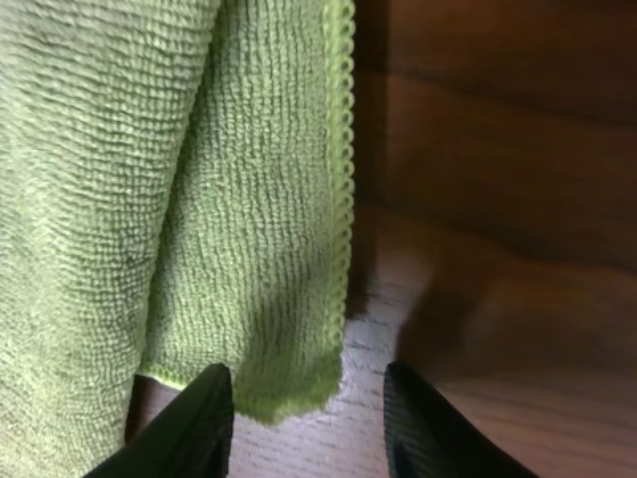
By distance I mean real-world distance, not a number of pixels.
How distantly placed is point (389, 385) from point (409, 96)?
55 millimetres

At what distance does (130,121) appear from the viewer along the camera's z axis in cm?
7.3

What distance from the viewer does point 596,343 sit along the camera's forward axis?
0.085 meters

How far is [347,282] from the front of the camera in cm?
9.0

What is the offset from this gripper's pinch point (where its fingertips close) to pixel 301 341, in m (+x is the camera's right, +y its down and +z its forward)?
(0.000, -0.012, 0.001)

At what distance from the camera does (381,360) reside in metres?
0.099

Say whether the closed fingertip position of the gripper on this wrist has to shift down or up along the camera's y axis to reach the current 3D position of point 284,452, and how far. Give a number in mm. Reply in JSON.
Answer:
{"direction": "down", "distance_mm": 23}

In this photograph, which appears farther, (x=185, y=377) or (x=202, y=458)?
(x=185, y=377)

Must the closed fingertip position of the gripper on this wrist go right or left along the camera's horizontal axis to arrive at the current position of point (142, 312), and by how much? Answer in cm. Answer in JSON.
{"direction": "left", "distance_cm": 3.6}

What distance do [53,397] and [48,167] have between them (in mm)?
61

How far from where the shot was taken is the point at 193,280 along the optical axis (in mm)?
97

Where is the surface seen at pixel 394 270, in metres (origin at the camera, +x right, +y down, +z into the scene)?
(0.016, 0.006, 0.090)

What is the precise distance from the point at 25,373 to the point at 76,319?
0.033 metres

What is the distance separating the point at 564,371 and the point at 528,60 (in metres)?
0.061

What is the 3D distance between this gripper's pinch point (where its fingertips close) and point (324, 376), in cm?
0.6

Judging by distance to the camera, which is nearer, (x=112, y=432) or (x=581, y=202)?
(x=581, y=202)

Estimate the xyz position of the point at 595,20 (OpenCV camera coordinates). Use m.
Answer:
(0.043, -0.034, 0.067)

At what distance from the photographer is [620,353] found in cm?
8.5

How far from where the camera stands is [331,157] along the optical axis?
0.263 ft

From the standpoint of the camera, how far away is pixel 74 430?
10.6 cm

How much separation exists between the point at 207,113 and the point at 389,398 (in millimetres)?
65

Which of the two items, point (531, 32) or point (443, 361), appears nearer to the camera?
point (531, 32)

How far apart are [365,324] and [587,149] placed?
0.054m

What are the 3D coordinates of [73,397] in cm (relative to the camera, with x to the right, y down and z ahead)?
(-5.9, 3.8, 10.1)

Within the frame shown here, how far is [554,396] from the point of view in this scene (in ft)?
0.300
